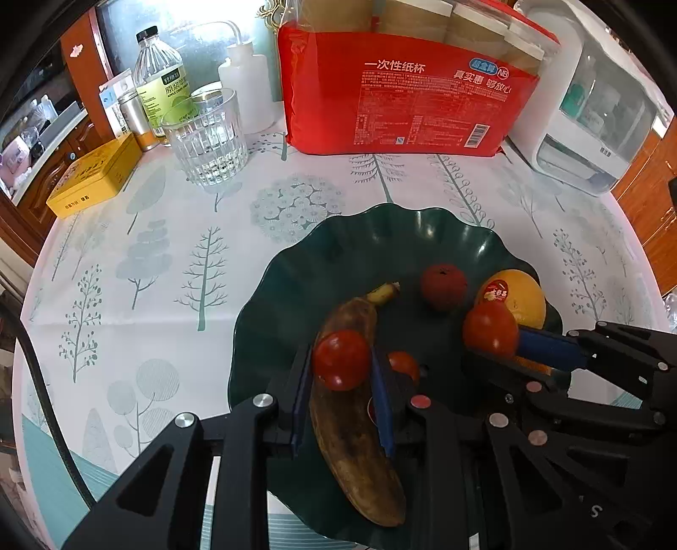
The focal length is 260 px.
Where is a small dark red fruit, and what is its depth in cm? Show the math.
Position in the image: (443, 286)
Edges: (443, 263), (443, 311)
Size in the image = 311 - 263 = 48 px
Actual size ~ 3.2 cm
Depth = focal length * actual size / size in the image = 260 * 3.2 / 48 = 17.3 cm
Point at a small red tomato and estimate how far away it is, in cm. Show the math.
Position in the image: (341, 358)
Edges: (341, 329), (341, 391)
Size in the image = 391 - 329 = 62 px
Actual size ~ 2.8 cm
Depth = focal length * actual size / size in the image = 260 * 2.8 / 62 = 11.7 cm
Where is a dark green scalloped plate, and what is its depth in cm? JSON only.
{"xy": [381, 229], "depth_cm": 19.1}
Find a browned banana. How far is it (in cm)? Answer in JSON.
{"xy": [356, 457], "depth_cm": 10.9}
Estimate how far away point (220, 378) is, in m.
0.159
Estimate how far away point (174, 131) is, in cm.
17.7
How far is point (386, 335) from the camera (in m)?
0.168
